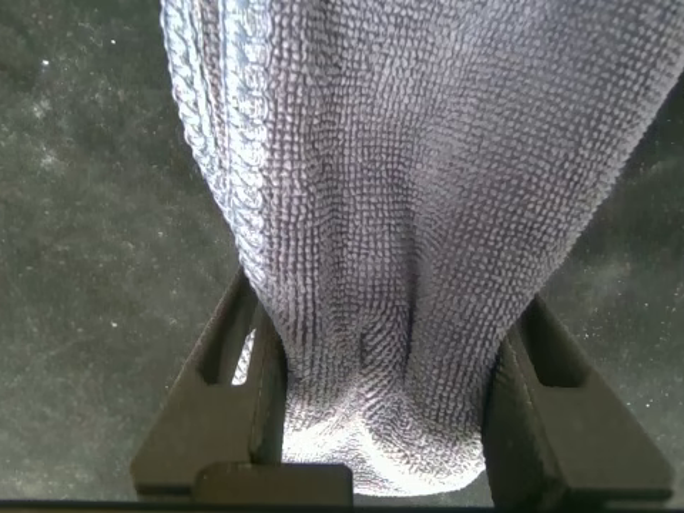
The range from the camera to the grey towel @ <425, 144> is 9 centimeters.
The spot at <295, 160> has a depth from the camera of 8 centimeters.
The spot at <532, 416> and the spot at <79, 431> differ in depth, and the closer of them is the spot at <532, 416>.
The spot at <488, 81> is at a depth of 8 centimeters.
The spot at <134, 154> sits 9 centimeters from the camera.
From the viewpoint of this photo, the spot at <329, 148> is 8 centimeters away.
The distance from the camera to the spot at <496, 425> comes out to 9 centimeters.
